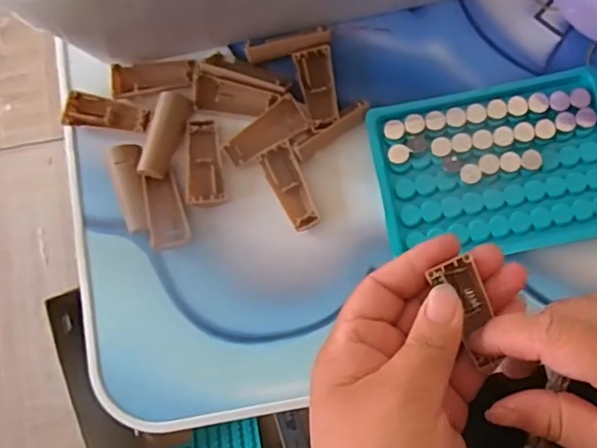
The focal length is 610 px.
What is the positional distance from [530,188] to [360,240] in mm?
99

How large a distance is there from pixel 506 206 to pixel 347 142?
98 mm

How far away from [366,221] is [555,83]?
130mm

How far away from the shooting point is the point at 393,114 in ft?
1.117

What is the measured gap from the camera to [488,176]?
1.068 feet

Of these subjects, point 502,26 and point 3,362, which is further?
point 3,362

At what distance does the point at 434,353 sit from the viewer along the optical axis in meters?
0.235

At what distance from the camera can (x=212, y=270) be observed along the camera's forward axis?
356 millimetres

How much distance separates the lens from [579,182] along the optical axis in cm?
31.5

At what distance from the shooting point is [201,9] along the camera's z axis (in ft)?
1.206

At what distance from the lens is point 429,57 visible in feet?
1.178

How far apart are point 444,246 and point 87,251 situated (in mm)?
212

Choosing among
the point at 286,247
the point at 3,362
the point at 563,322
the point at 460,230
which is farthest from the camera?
the point at 3,362

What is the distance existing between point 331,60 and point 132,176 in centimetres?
13.0

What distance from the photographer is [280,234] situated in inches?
13.99

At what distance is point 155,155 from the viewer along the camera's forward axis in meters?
0.365

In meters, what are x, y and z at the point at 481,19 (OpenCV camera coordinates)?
(0.110, -0.121, 0.357)

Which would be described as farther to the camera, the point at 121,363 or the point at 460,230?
the point at 121,363

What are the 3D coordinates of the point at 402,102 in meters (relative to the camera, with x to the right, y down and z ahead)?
(0.061, -0.070, 0.353)

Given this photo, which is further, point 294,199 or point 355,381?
point 294,199

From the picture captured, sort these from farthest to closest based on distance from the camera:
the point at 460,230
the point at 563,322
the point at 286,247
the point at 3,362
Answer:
1. the point at 3,362
2. the point at 286,247
3. the point at 460,230
4. the point at 563,322

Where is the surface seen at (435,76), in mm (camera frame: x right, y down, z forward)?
(81, -86, 354)

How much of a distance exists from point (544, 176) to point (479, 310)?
105 millimetres
